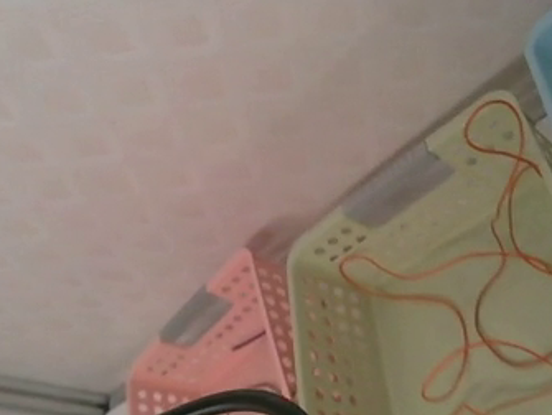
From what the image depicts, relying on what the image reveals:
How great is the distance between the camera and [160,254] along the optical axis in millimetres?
617

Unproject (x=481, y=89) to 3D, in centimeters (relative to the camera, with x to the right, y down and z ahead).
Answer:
(15.3, -8.8, 47.7)

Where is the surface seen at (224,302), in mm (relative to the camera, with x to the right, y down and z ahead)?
(-45, 85, 585)

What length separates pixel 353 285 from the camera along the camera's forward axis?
1.686ft

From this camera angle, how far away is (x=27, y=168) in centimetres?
50.5

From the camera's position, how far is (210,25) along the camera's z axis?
0.411m

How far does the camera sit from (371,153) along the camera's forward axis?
20.71 inches

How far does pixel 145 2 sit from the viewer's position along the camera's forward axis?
1.297ft

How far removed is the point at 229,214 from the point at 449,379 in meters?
0.242

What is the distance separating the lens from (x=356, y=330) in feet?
1.616

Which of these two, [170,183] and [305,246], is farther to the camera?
[170,183]

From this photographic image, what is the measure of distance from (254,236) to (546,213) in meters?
0.278

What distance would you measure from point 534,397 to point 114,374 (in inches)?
23.73

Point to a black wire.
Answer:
[203,409]

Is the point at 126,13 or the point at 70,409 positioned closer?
the point at 126,13

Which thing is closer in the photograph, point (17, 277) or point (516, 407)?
point (516, 407)

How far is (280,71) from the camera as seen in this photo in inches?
17.59

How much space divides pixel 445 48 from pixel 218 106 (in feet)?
0.532
